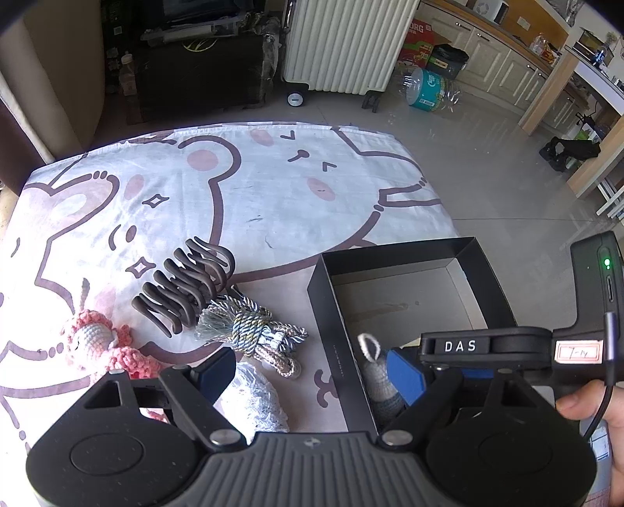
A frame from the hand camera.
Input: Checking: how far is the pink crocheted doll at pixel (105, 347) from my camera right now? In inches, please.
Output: approx. 8.1 in
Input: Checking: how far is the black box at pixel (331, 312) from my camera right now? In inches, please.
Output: approx. 9.6 in
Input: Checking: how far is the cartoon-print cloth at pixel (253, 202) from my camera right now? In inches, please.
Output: approx. 13.7 in
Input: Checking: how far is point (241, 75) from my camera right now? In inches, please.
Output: approx. 24.1 in
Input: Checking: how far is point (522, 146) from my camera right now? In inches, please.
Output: approx. 44.0 in
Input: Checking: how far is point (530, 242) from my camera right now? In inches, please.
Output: approx. 28.6 in
